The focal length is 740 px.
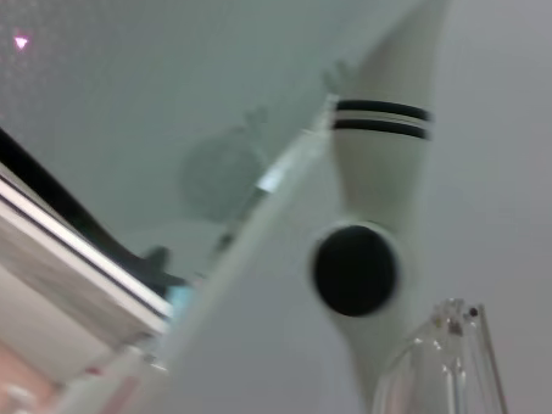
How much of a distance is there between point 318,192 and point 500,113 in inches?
8.30

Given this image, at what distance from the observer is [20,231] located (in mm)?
4165

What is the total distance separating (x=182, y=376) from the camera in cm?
80.3

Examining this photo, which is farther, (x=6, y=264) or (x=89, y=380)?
(x=6, y=264)

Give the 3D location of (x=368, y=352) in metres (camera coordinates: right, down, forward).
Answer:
(0.057, 0.090, 0.461)

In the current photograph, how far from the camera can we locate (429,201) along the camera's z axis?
79.5cm

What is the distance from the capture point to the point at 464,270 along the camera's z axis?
0.779 meters

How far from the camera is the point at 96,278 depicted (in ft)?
13.421

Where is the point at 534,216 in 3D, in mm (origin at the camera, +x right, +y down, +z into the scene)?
(268, 9, 782)

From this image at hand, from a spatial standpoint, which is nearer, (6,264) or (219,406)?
(219,406)

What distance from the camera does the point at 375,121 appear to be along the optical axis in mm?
466

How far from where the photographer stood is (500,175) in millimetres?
792

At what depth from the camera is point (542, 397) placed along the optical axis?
2.459ft

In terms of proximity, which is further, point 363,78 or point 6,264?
point 6,264

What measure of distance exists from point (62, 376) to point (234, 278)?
9.212 feet

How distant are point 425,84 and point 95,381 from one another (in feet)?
5.098

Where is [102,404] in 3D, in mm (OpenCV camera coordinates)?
(-427, 488, 1831)

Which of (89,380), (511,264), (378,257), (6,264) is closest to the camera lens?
(378,257)

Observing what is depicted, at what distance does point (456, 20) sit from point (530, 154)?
6.54 inches

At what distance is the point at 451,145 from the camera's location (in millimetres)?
801

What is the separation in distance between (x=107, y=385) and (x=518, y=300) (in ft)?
4.275

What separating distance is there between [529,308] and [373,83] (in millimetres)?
399

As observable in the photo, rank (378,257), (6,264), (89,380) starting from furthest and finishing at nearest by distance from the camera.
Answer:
(6,264) > (89,380) > (378,257)
